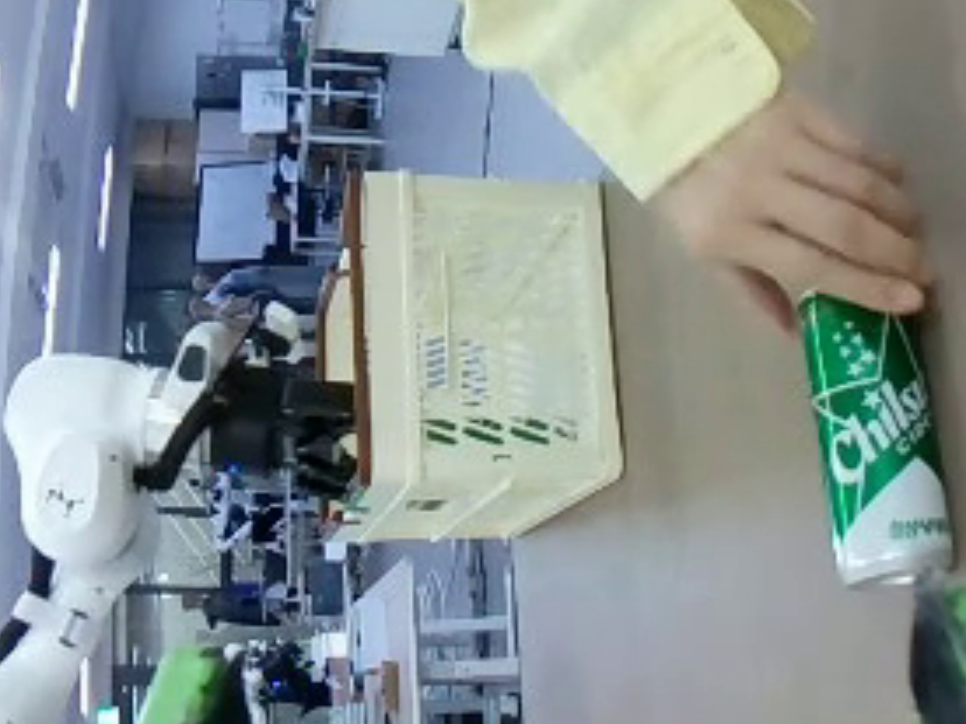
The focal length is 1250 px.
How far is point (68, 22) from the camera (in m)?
4.957
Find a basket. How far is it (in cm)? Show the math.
Position in the image: (481, 351)
Edge pixels: (365, 356), (614, 356)
Apparent size = 614 - 365 = 249 px
Real size ~ 19.6 cm
Distance from the camera = focal length * real size / apparent size = 1250 * 19.6 / 249 = 98.4 cm
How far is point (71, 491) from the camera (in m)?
0.927
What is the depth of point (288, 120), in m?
5.153
